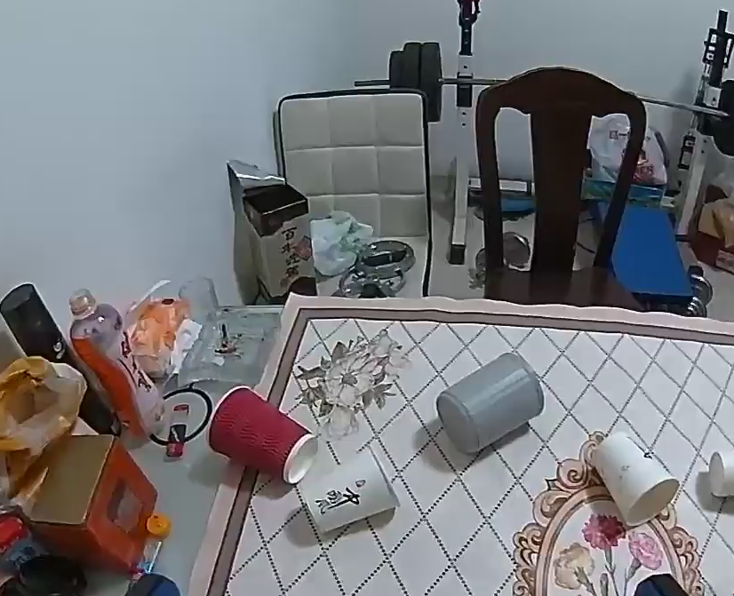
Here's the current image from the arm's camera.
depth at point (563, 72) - 1131 mm.
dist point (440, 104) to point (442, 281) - 684 mm.
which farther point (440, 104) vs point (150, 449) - Point (440, 104).
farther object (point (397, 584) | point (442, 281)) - Point (442, 281).
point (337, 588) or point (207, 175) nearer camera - Point (337, 588).
